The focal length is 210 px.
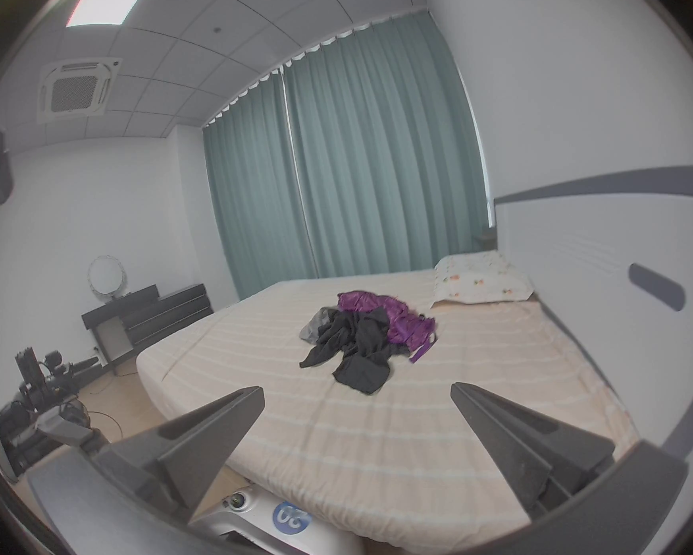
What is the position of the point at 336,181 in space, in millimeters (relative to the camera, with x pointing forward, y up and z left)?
(1856, 909, 95)

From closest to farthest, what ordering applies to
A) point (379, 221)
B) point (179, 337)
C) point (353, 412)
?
point (353, 412), point (179, 337), point (379, 221)

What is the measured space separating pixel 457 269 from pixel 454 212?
84.3 centimetres

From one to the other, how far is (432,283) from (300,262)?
1546mm

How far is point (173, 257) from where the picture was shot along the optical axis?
7.527ft

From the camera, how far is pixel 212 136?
235.6 centimetres

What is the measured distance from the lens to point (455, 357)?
1.673ft

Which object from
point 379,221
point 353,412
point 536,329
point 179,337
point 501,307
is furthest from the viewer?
point 379,221

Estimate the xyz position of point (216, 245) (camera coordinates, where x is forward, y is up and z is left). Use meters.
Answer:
(2.745, 0.488, 1.918)

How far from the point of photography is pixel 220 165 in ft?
7.931

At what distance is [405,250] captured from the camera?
178.5 cm

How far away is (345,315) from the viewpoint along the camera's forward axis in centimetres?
73.0

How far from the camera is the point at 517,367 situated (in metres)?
0.396

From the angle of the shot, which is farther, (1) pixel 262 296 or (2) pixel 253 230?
(2) pixel 253 230

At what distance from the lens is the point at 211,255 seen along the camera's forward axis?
8.770 feet

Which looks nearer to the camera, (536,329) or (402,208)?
(536,329)

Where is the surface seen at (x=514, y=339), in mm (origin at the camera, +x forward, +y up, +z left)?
(499, -184, -516)

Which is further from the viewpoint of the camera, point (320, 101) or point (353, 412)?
point (320, 101)

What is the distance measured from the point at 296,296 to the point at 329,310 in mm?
734

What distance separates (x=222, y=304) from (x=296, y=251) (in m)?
1.555

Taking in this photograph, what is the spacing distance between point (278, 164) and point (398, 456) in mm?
2496

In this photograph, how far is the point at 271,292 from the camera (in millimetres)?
1684

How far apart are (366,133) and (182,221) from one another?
2.593m
